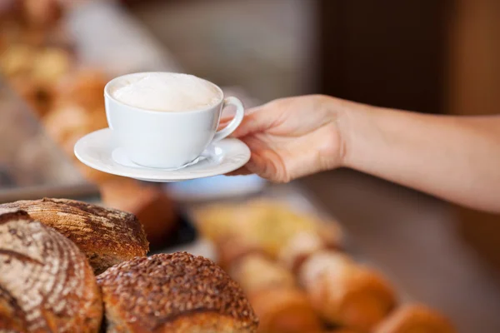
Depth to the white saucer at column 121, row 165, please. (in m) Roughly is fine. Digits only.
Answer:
0.82
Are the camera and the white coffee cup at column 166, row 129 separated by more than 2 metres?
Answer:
No.
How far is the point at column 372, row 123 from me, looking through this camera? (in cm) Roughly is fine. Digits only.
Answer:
121
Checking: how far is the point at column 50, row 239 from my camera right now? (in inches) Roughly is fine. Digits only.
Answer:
28
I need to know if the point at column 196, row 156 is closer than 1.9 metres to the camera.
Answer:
Yes.
